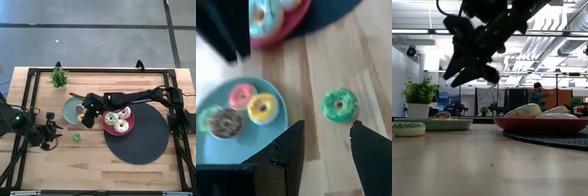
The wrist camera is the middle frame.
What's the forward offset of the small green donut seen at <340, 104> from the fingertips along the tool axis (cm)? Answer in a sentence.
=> Along the tool axis, the small green donut seen at <340, 104> sits beyond the tool tip by 12.4 cm.
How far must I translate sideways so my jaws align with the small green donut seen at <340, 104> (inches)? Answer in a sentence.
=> The side offset from the fingertips to the small green donut seen at <340, 104> works out to 0.9 in to the right.
